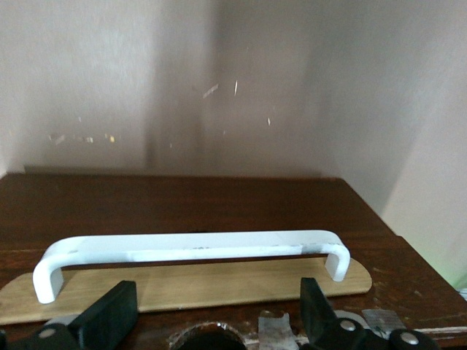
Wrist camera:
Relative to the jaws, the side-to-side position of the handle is 2.6 cm to the left.
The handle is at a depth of 14.6 cm.
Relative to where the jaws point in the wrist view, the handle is 2.8 cm up.
